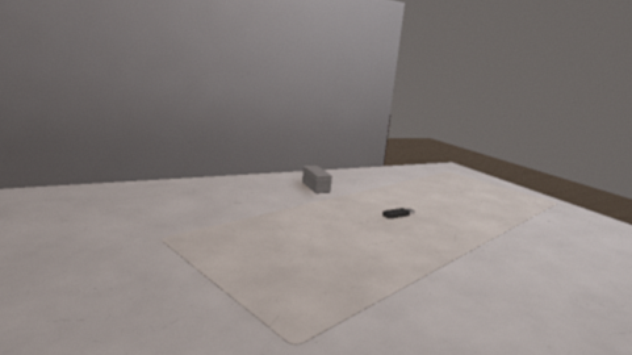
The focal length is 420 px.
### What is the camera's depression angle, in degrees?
~16 degrees

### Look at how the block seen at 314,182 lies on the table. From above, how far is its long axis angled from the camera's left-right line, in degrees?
~67 degrees

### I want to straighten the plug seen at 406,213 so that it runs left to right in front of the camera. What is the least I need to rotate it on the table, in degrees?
~30 degrees

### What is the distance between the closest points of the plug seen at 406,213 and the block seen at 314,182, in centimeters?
~11.2 cm

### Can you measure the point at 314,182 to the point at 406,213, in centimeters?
~15.5 cm

